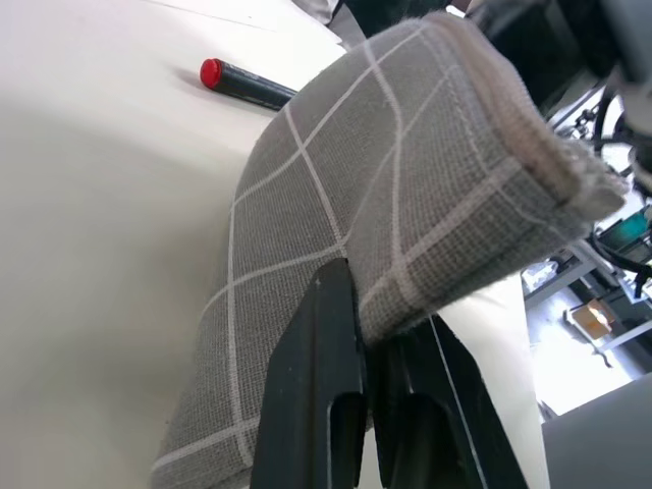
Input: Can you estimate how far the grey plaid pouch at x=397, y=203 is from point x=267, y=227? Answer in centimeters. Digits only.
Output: 7
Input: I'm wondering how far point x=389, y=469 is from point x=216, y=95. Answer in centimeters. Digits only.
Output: 31
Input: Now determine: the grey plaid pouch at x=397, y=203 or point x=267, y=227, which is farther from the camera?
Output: point x=267, y=227
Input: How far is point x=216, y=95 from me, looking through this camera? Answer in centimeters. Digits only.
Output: 31
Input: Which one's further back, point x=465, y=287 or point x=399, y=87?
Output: point x=399, y=87
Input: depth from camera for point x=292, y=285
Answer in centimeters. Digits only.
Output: 11
